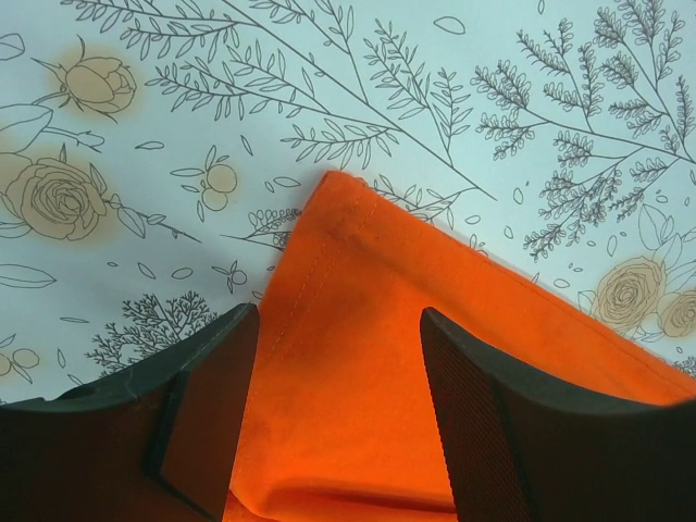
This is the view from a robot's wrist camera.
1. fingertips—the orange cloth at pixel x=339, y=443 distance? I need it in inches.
Distance is 3.1 in.
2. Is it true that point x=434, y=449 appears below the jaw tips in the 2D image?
Yes.
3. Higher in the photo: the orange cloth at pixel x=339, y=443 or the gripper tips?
The gripper tips are higher in the photo.
